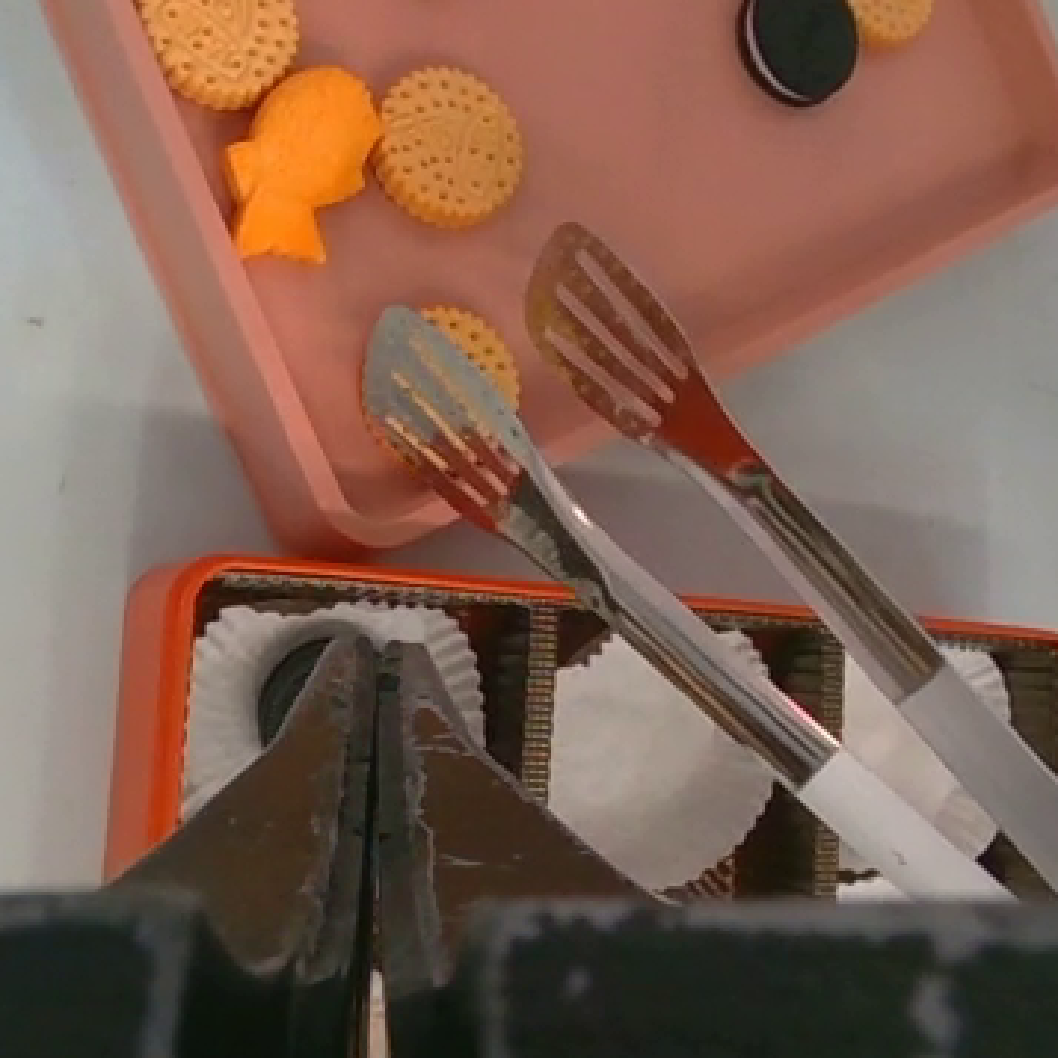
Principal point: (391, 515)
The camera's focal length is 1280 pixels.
Question: Estimate the offset from the camera to the cookies in centimetres, expressed along x right, y down, z forward.
Answer: (1.8, -11.2, 38.2)

Question: With the camera at the origin and axes x right, y down, z forward, what are the coordinates of the orange cookie in centimetres?
Answer: (2.5, -5.1, 37.8)

